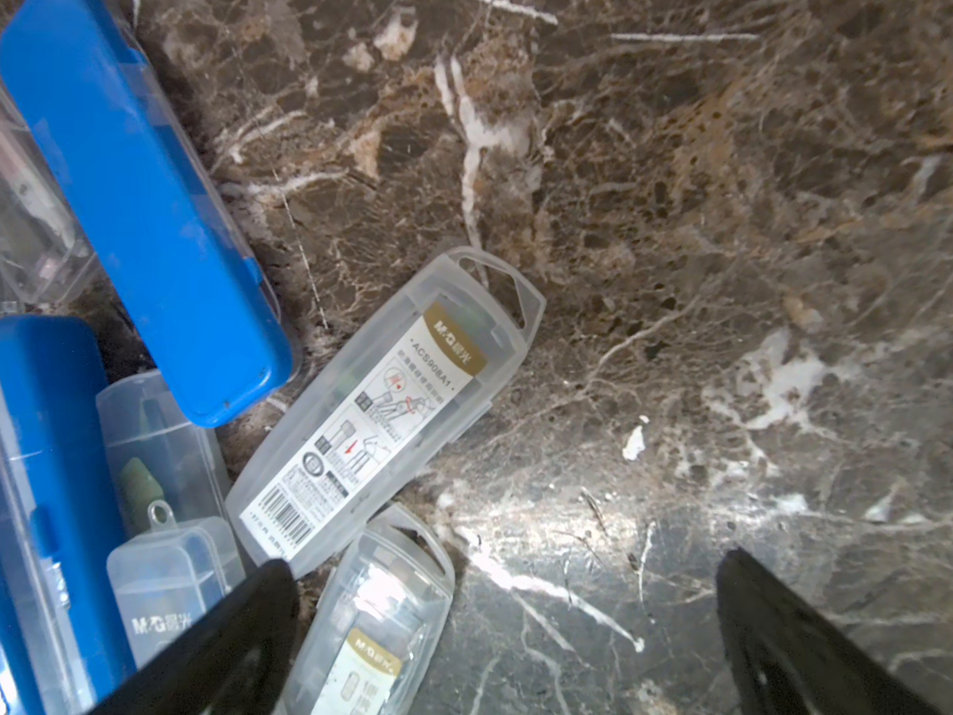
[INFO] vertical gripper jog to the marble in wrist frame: Up 22 mm
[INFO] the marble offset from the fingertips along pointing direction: 45 mm
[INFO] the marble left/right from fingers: Right 91 mm
